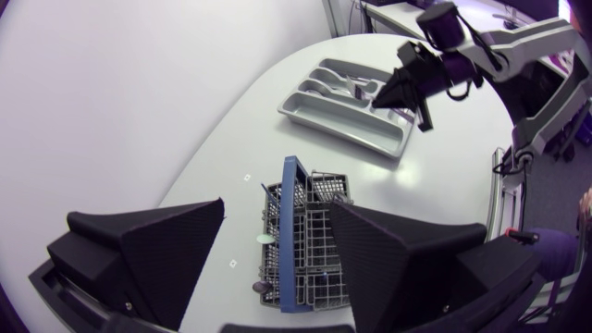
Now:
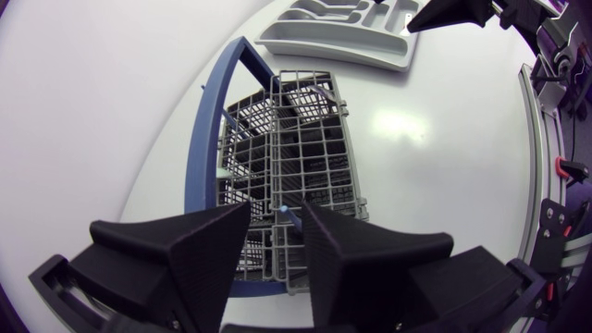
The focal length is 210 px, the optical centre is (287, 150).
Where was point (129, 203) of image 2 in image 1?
hidden
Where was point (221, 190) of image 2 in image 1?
[265, 251]
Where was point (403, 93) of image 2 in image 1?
[393, 177]
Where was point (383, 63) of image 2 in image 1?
[380, 151]
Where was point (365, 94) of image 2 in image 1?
[363, 175]
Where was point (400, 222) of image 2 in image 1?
hidden
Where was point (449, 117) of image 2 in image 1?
[423, 197]
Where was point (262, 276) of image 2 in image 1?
[297, 302]
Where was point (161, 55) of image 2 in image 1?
[187, 101]
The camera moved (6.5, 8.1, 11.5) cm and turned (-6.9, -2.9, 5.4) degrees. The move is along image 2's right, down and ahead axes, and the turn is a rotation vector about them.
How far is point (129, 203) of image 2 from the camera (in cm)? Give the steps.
Same point in image 1: hidden, so can't triangulate
Estimated depth: about 50.3 cm
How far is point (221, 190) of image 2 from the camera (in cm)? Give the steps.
Same point in image 1: (265, 251)
Lens distortion: too large to triangulate
Estimated depth: about 21.7 cm
